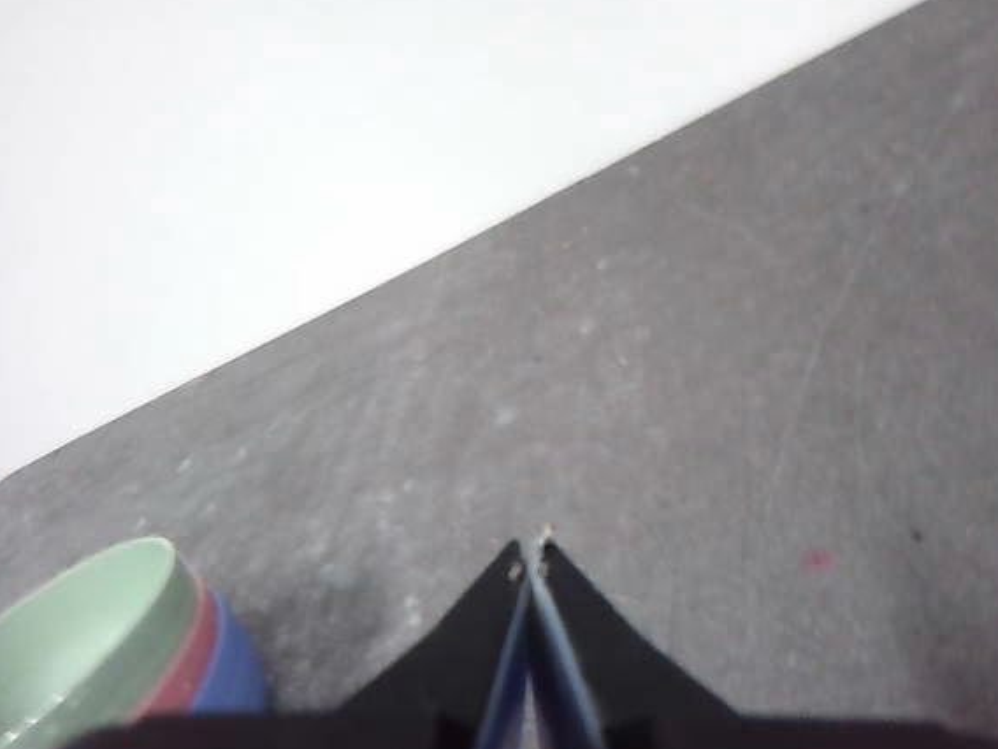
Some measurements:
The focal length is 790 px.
Report the blue bowl at column 232, row 686's offset above or below the gripper's aim line in the gripper's frame. Answer: 16.5 centimeters down relative to the gripper axis.
Along the approach vector, what's the offset from the TCP to the green bowl at column 57, row 669? Answer: It's 21.5 centimeters.
Before grasping the green bowl at column 57, row 669, what lateral and vertical alignment move is needed? Answer: Move 24.1 centimeters to the left and 19.9 centimeters down.
